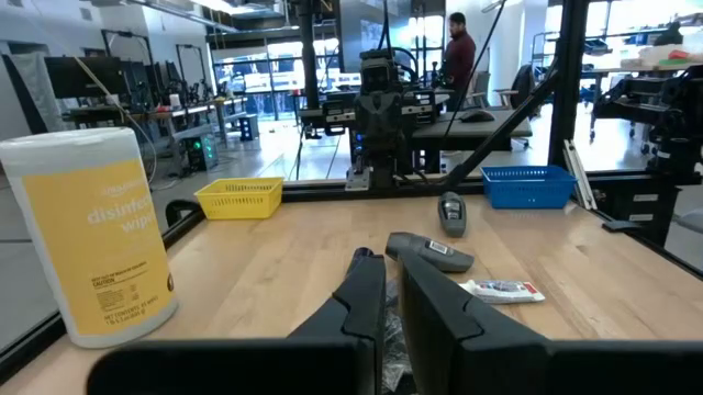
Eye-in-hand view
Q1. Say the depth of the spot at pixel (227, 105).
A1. 451.7 cm

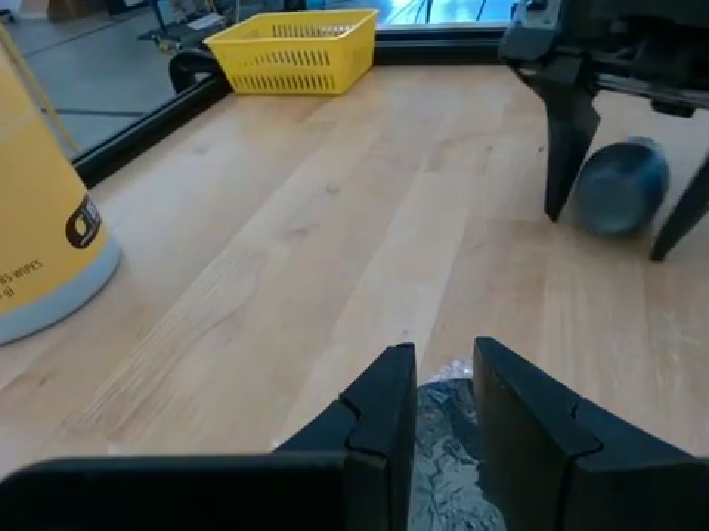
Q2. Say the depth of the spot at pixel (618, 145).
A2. 23.3 cm

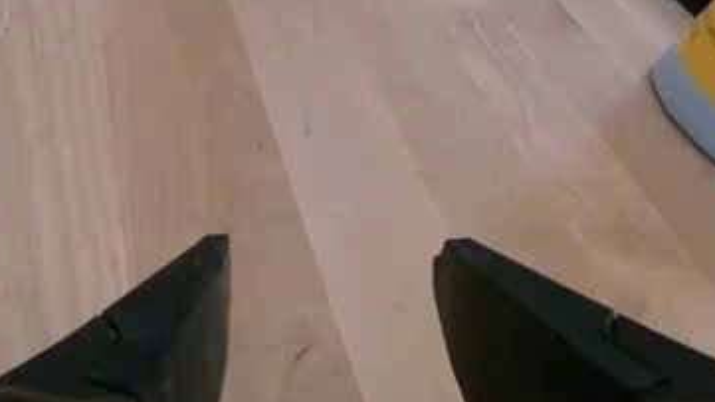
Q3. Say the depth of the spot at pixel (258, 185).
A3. 17.9 cm

